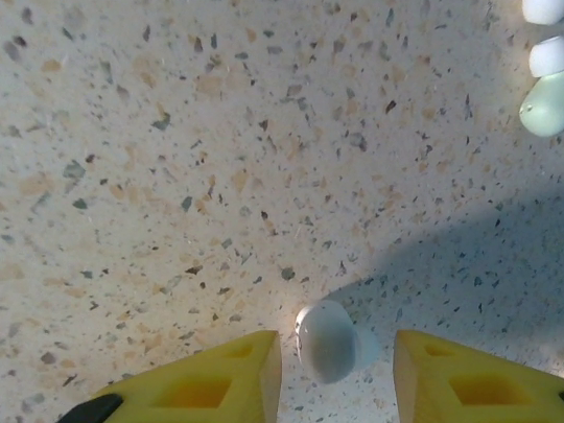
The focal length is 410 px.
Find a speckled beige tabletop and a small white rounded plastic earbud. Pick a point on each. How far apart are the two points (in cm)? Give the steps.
Speckled beige tabletop: at (204, 155), depth ≈ 8.3 cm
Small white rounded plastic earbud: at (327, 339), depth ≈ 10.0 cm
Offset across the image ≈ 5.0 cm
Depth offset = 10.0 - 8.3 = 1.7 cm
Straight-line distance = sqrt(offset across the image^2 + depth offset^2) = sqrt(5.0^2 + 1.7^2) = 5.3 cm
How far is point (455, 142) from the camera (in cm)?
11.4
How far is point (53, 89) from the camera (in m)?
0.07
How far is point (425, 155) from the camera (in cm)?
11.1
